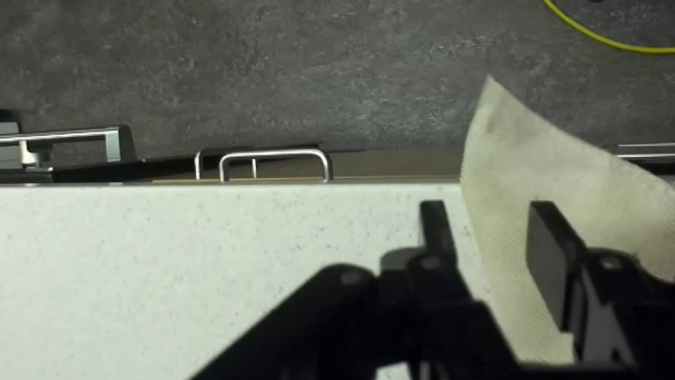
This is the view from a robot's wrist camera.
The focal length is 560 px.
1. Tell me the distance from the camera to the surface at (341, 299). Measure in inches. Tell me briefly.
4.5 inches from the camera.
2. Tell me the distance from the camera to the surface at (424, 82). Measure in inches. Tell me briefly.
49.8 inches from the camera.
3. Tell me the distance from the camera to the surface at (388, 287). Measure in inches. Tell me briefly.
5.0 inches from the camera.
